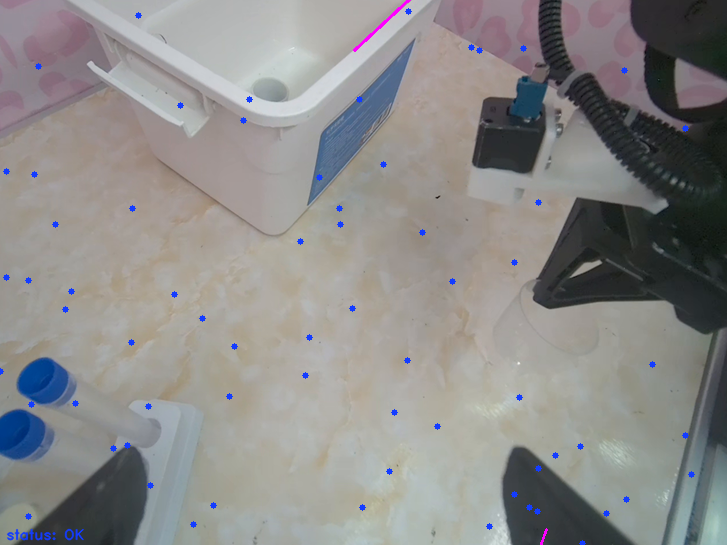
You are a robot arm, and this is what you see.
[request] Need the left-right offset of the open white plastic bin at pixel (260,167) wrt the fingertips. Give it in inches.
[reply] left by 1.7 in
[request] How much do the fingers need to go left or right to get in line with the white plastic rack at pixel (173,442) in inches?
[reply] left by 3.7 in
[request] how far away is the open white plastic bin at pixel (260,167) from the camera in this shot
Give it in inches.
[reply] 12.2 in
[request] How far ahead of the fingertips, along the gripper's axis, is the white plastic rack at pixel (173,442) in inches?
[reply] 4.6 in
